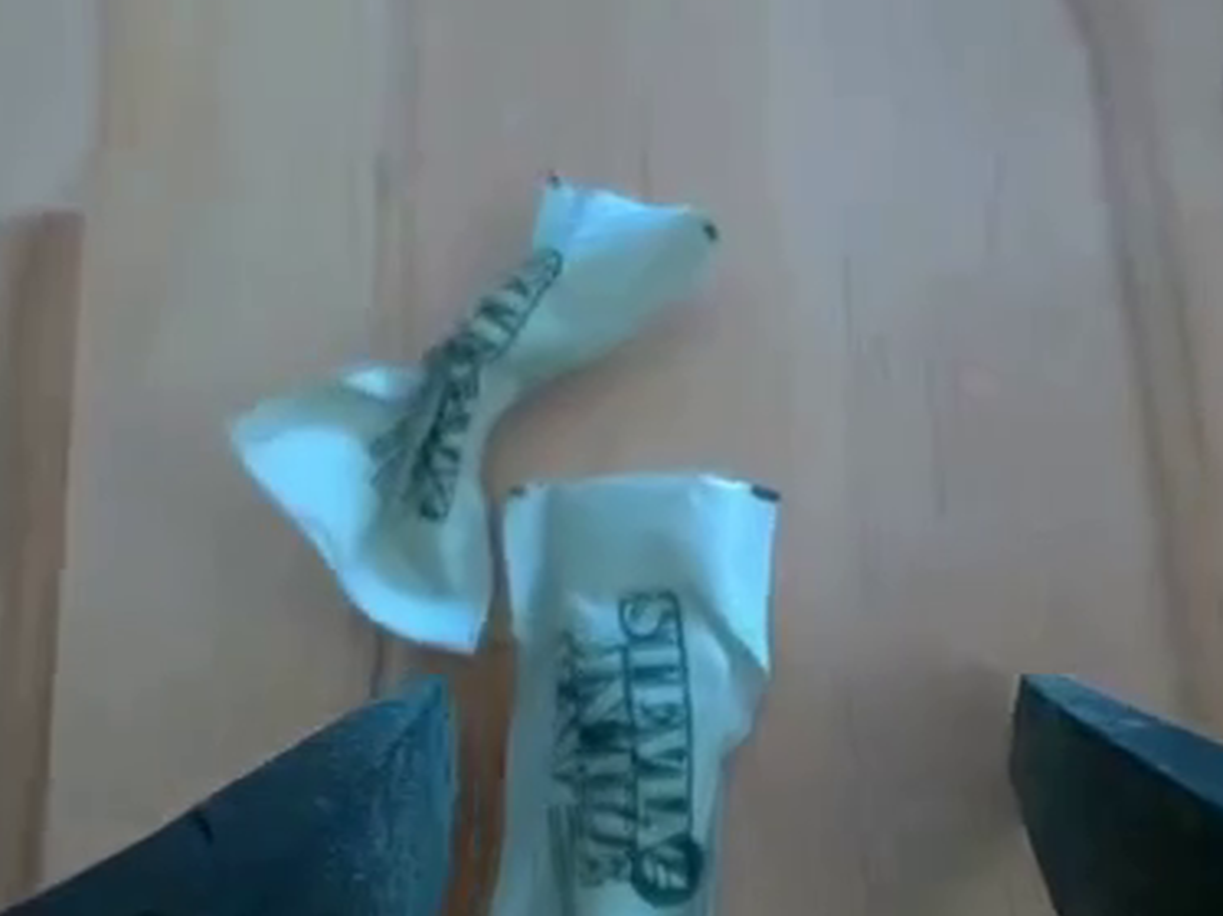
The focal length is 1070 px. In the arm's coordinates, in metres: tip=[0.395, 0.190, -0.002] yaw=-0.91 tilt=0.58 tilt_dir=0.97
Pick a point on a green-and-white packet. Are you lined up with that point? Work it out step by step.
Green-and-white packet: pixel (364, 446)
Where the gripper would land: (742, 713)
Offset right in the picture ~ -0.038 m
Offset up in the picture ~ 0.027 m
Picture right, in the arm's axes = (cos(yaw), sin(yaw)) = (cos(-0.91), sin(-0.91)) = (0.614, -0.790)
Picture up, in the arm's axes = (-sin(yaw), cos(yaw)) = (0.790, 0.614)
Move = offset right * picture right + offset up * picture up = -0.038 * (0.614, -0.790) + 0.027 * (0.790, 0.614) = (-0.002, 0.047) m
Target = tip + move = (0.395, 0.190) + (-0.002, 0.047) = (0.393, 0.237) m
Length of the move = sqrt((-0.002)**2 + 0.047**2) = 0.047 m
Lined up (within 0.02 m)? 0.047 >= 0.02, so no
